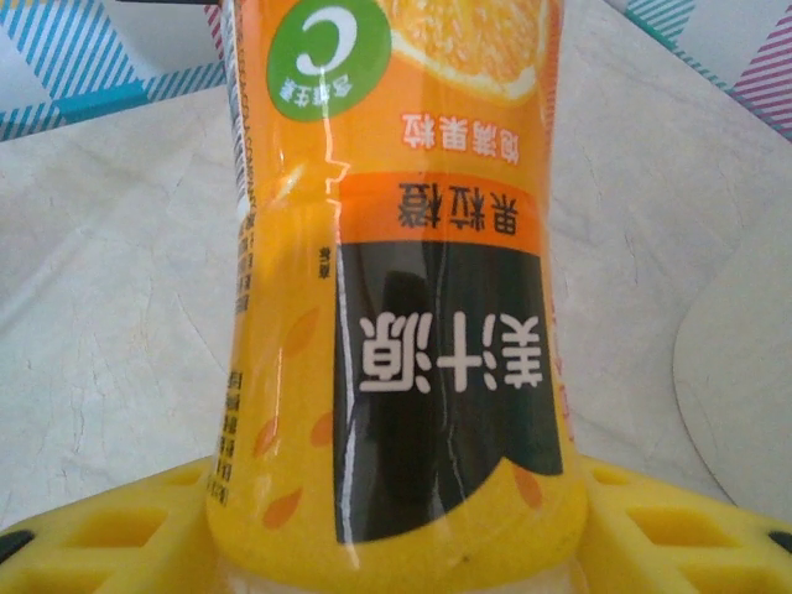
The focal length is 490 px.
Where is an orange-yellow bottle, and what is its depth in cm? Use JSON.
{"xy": [397, 457], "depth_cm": 5.7}
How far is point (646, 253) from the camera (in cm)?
37.3
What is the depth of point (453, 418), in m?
0.059
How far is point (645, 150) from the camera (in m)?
0.435
